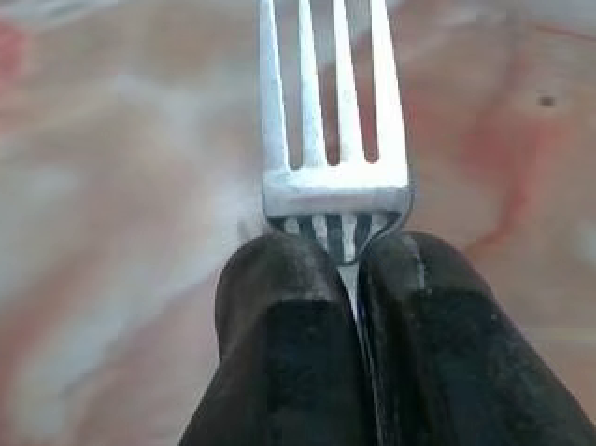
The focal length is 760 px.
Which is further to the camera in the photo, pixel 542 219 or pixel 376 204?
pixel 542 219

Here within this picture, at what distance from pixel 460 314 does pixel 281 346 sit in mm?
18

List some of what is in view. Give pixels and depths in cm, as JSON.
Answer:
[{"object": "fork", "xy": [337, 191], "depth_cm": 12.5}]

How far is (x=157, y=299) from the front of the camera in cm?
12.6

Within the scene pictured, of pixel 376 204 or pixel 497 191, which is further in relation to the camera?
pixel 497 191

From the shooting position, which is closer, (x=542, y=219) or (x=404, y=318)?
(x=404, y=318)

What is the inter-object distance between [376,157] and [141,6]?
0.081 m

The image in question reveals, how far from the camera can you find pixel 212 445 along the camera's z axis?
0.216 feet

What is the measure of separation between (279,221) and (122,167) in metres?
0.037

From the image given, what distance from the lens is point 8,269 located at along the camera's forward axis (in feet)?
0.415

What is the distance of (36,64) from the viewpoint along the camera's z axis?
0.162m

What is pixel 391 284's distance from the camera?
0.082m

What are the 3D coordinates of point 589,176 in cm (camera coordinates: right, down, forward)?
(6.0, -1.0, 16.1)

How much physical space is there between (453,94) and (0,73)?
0.100m

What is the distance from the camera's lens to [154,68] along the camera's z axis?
16.6 centimetres

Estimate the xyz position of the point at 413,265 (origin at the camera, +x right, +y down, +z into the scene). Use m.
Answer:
(0.013, 0.005, 0.085)

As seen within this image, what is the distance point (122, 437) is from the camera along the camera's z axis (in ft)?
0.360

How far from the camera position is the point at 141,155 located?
0.148 metres
